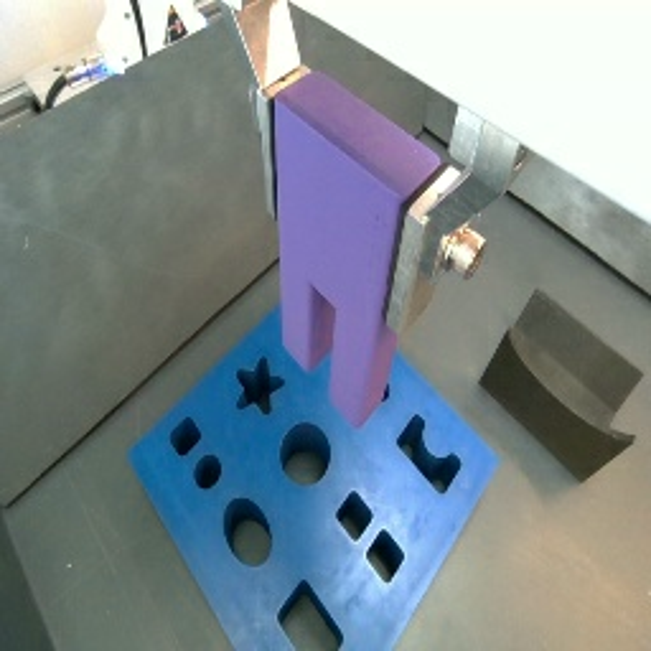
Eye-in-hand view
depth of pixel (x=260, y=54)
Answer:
Estimated at 131 mm.
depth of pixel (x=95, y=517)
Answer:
Estimated at 363 mm.
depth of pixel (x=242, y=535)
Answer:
Estimated at 360 mm.
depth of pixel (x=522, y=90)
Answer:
Estimated at 69 mm.
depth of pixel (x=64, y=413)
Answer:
Estimated at 376 mm.
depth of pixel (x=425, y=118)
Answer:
Estimated at 648 mm.
